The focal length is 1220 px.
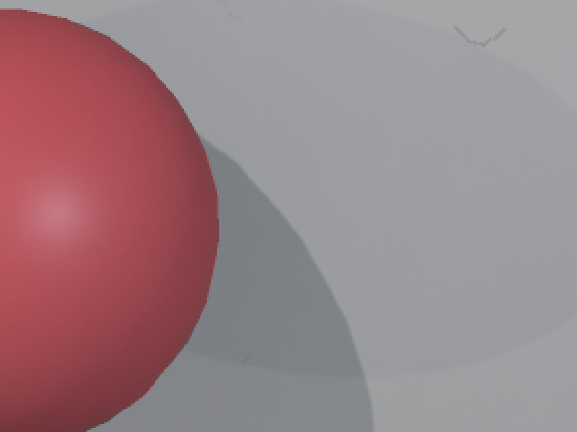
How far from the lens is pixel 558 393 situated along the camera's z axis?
0.198 metres

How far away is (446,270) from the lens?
0.624ft

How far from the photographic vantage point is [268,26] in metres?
0.175

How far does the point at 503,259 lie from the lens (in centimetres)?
18.9

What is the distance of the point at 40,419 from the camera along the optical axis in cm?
14.1

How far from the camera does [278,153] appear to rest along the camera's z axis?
0.183 meters

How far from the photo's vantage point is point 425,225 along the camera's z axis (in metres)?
0.187
